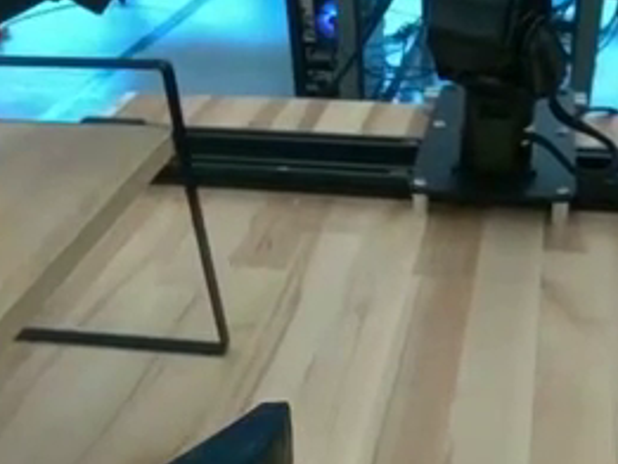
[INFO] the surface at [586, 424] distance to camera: 0.398 m
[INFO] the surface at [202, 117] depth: 0.774 m
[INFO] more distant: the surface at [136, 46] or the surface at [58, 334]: the surface at [136, 46]
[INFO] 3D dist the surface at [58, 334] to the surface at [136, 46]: 3.010 m
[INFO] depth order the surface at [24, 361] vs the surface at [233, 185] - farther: the surface at [233, 185]
